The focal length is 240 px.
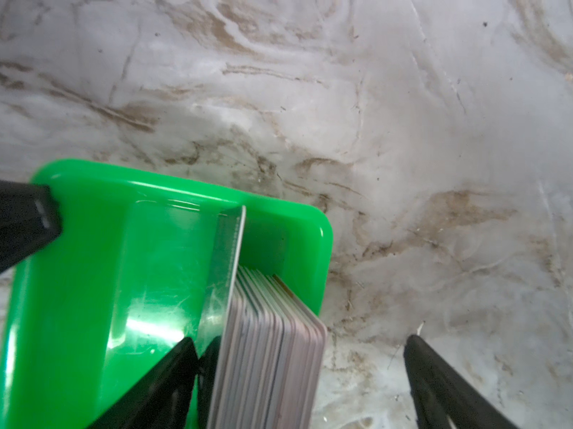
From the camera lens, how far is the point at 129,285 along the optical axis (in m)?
0.123

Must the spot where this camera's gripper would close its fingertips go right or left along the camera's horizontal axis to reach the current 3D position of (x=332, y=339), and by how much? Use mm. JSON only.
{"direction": "right", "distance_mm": 20}

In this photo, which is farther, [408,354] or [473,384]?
[473,384]

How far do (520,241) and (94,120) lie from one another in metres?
0.248

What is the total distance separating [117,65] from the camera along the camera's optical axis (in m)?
0.130

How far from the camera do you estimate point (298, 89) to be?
133 mm

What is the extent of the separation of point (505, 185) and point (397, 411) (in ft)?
0.459

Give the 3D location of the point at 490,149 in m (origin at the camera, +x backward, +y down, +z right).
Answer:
(-0.138, -0.037, 0.124)

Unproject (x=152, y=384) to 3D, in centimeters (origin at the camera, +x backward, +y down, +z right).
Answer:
(-7.2, 4.6, -3.8)

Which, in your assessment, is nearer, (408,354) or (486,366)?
(408,354)

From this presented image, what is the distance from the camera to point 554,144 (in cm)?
14.0

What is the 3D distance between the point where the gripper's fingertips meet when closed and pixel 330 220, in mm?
64

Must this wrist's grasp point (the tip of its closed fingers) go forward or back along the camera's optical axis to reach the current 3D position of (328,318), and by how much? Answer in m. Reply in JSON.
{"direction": "forward", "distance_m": 0.037}

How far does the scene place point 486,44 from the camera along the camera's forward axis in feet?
0.455

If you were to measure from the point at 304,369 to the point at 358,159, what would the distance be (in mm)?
103

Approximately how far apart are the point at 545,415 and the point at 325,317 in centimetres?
14.9

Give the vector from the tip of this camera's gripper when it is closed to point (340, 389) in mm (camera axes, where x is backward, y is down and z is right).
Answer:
(-36, 40, 24)

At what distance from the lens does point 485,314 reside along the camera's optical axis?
0.445 ft

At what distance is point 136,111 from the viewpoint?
0.130 metres

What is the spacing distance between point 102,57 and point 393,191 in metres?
0.168

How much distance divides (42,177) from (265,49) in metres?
0.112

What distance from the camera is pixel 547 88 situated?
140 mm

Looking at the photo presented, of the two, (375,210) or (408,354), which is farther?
(375,210)

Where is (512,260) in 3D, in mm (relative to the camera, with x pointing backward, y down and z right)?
(-137, 26, 137)

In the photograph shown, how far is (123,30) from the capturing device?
5.12 inches
